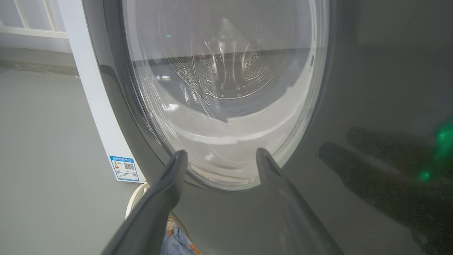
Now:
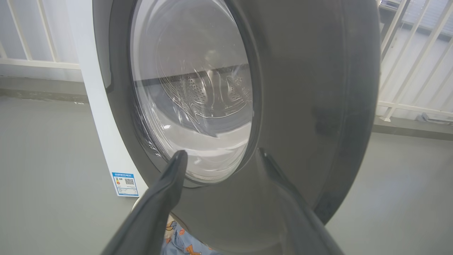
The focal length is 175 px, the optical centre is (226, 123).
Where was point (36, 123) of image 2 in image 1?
[35, 97]
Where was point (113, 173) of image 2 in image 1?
[111, 157]
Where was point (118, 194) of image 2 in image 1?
[117, 178]
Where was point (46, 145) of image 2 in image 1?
[44, 121]
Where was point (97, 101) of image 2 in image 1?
[88, 73]
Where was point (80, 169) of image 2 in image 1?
[79, 149]
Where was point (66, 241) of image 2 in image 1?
[60, 227]
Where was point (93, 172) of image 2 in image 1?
[92, 153]
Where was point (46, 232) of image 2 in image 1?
[39, 216]
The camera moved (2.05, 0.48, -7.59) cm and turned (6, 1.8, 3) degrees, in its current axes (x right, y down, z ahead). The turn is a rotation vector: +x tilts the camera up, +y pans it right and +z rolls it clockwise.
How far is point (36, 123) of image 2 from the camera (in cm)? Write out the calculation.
Match in image 1: (35, 97)
Lens distortion: too large to triangulate
Estimated depth ≈ 86.6 cm
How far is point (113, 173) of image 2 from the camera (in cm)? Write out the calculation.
Match in image 1: (111, 157)
Lens distortion: small
With the camera's turn undone = (111, 157) rotated by (-6, -1.8, -3) degrees = (102, 184)
Disparity in x = 102 − 113 = -11 px
Pixels from centre = 102 − 226 = -124 px
Depth = (focal length × move right − pixels from centre × move ahead) / disparity = (175 × 2.05 − (-124) × (-7.59)) / (-11) = (358.75 − 941.16) / (-11) = -582.41 / (-11) = 52.9 cm
